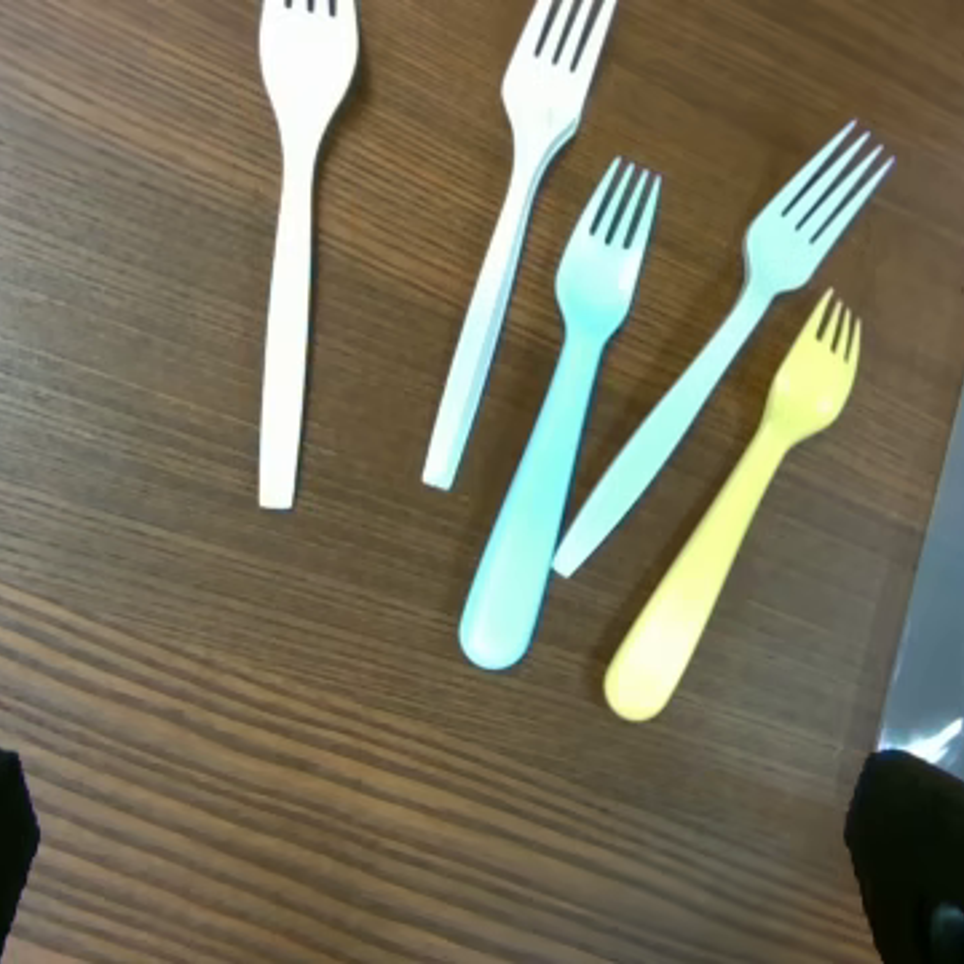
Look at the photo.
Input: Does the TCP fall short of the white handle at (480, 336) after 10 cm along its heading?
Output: yep
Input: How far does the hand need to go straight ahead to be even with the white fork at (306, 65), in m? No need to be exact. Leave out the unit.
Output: 0.20
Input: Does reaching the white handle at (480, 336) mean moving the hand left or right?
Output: right
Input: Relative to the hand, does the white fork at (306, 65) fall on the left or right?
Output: left
